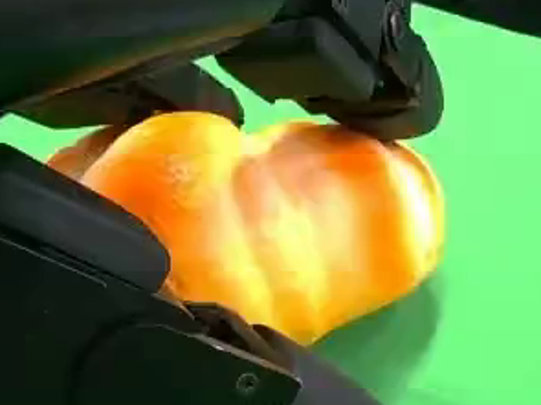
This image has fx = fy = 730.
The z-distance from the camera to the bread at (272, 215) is 0.148 metres.
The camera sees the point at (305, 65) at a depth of 0.124 metres.
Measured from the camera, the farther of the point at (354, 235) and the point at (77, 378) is the point at (354, 235).
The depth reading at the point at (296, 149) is 0.161 metres.
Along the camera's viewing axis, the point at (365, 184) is 0.162 metres out.
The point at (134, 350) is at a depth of 0.090 metres.
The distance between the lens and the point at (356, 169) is 0.162 metres.
